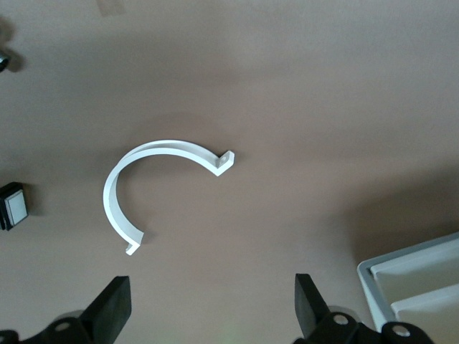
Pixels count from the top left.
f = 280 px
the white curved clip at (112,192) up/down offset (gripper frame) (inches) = 1.0 up
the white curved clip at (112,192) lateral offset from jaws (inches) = 5.3 to the left
